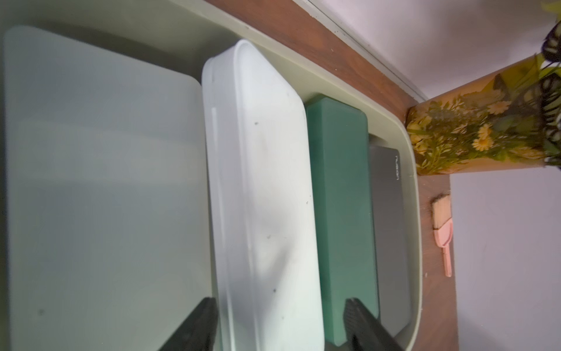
How far is the dark grey case at (392, 263) from my fingertips?
[A] 20 cm
[B] 32 cm
-> A
